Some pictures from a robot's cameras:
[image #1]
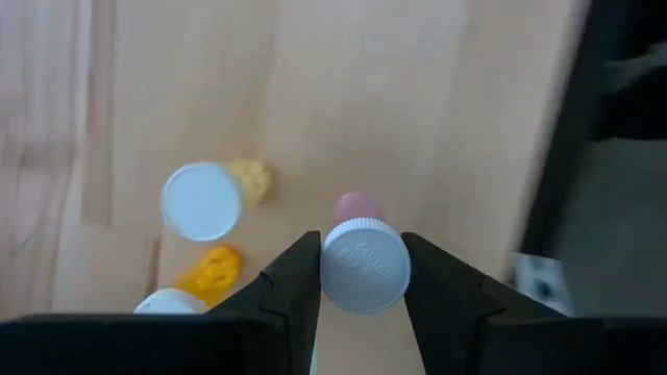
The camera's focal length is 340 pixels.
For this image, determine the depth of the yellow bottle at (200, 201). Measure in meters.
0.104 meters

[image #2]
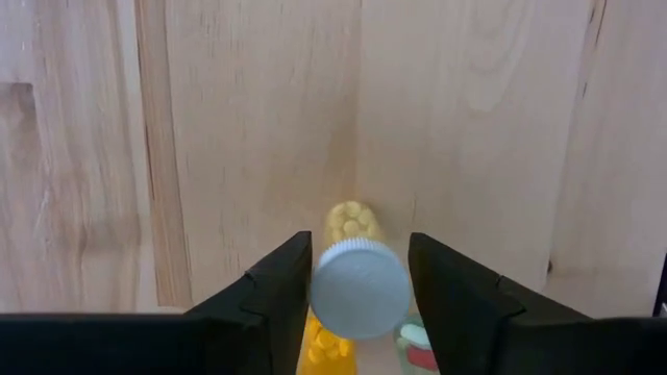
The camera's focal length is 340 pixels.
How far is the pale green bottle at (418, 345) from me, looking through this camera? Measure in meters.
0.150 meters

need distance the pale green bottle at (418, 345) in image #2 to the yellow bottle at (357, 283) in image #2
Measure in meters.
0.082 meters

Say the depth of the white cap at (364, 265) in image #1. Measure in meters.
0.088 meters

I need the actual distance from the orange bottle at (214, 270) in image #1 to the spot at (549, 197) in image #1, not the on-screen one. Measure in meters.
0.173 meters

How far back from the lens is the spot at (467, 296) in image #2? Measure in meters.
0.069 meters

